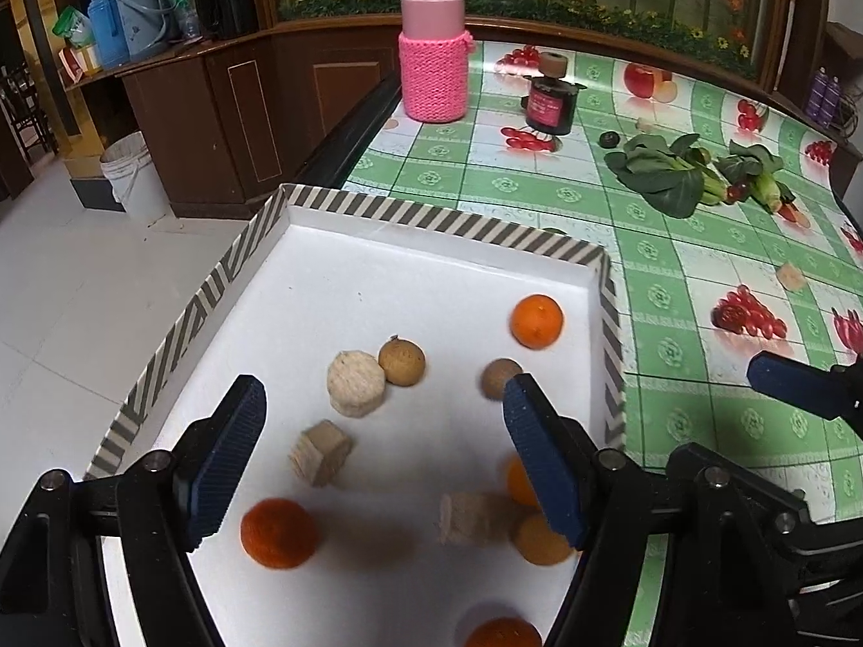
Question: Tell me the move, in the camera's own directions (left/right, up/down, forward/back), that brings the small dark jar at x=551, y=102 to where the brown longan at x=401, y=360 is. Use m. Use signs: + is right and down and forward.
Answer: -0.175, +0.231, -0.185

Question: Does the mandarin need to move down or up in the image so that it reaches the white bucket at x=131, y=176?
Answer: up

Question: Is the brown longan too wide to fit in a gripper that opens to 0.047 metres? (yes/no)
Answer: no

